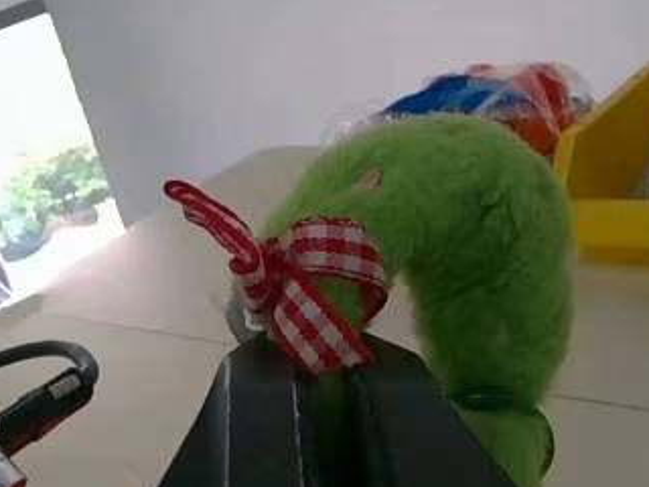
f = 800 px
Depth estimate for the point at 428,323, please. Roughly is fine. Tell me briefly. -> It's 4 inches away.
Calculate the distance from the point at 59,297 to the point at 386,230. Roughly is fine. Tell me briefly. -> roughly 27 inches
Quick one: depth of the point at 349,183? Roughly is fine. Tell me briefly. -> The camera is 4 inches from the point at 349,183.
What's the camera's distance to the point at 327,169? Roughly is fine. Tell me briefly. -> The camera is 4 inches from the point at 327,169.
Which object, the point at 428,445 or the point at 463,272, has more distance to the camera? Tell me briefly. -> The point at 463,272 is the more distant one.
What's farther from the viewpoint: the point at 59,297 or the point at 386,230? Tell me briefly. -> The point at 59,297 is further away.
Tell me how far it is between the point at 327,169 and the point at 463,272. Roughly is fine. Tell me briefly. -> Straight line: 1 inch.
